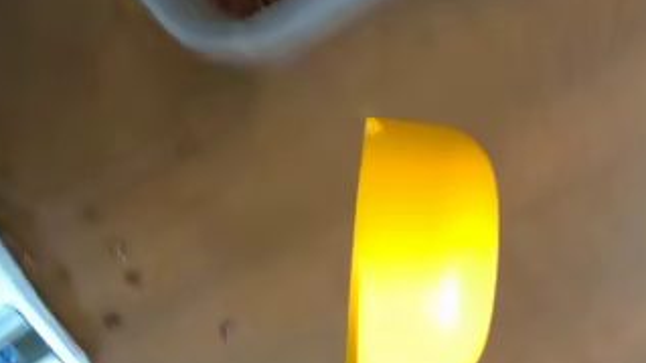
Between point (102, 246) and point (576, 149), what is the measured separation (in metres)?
0.273

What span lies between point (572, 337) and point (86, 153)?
28.7cm

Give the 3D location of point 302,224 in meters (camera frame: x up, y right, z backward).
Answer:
(-0.023, -0.010, -0.356)

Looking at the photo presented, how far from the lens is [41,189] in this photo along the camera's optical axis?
1.330 ft

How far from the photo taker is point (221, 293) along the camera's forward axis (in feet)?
1.244

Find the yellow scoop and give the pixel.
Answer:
(424,254)

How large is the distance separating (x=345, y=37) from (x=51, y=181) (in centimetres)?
19.9

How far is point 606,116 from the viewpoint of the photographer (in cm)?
29.8

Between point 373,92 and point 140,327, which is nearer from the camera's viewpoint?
point 373,92

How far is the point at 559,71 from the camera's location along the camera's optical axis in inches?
11.88

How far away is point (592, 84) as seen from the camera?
29.8 centimetres

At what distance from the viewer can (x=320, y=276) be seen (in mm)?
358

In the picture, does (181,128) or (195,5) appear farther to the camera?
(181,128)

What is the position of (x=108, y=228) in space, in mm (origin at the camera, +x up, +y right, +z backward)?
(-28, -126, -395)

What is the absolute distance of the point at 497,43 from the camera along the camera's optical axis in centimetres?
30.9

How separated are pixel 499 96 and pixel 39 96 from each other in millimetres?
260

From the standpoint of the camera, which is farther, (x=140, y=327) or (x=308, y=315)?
(x=140, y=327)

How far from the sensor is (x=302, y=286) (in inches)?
14.27
